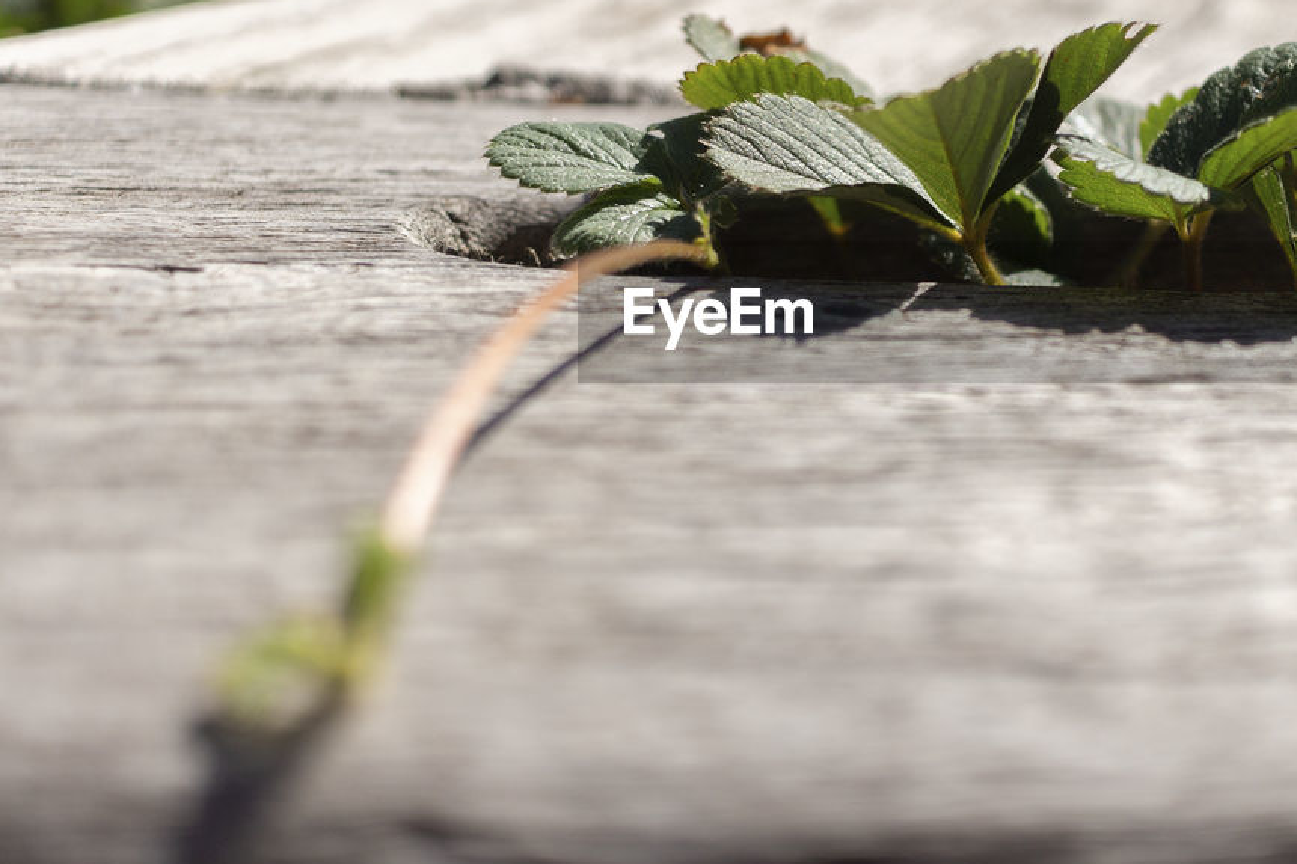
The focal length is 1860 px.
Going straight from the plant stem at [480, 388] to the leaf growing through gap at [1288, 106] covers 14 cm.
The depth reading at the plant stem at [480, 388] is 26 cm.
